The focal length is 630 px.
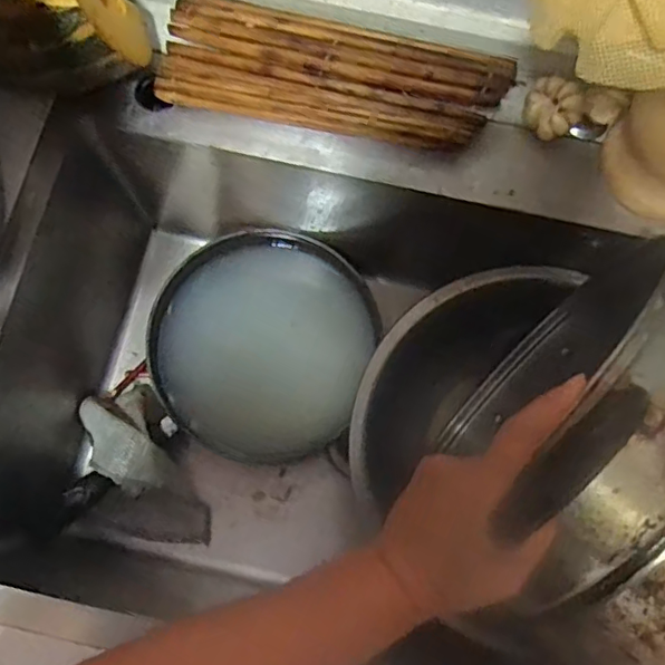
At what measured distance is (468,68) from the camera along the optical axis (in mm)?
477

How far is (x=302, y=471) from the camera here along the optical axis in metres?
0.636

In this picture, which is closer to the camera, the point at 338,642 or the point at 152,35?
the point at 338,642

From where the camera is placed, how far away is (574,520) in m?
0.329

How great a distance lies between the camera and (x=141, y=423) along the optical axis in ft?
1.970

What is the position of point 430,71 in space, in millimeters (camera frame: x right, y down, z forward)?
(74, -197, 476)

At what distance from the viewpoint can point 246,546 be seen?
624mm

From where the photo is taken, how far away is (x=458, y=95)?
1.571ft

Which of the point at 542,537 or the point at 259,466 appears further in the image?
the point at 259,466

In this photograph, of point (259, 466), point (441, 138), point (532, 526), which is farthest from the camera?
point (259, 466)

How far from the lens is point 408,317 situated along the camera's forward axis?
56.7 cm

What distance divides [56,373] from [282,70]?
1.286 feet

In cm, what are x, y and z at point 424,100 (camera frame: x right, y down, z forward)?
(7.2, -18.0, 48.8)

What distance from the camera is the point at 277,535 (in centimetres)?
62.6

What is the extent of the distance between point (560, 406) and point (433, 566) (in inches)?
3.99

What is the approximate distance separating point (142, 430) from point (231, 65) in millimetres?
333

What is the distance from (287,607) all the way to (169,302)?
375 mm

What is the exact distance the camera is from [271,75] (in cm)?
49.1

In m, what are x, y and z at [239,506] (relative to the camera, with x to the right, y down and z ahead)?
(-0.093, 0.174, 0.626)

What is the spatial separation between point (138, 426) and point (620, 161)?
47.6 cm

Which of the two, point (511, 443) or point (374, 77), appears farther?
point (374, 77)

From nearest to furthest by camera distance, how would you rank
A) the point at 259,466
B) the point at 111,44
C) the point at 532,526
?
1. the point at 532,526
2. the point at 111,44
3. the point at 259,466

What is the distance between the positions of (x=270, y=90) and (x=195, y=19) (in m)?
0.079
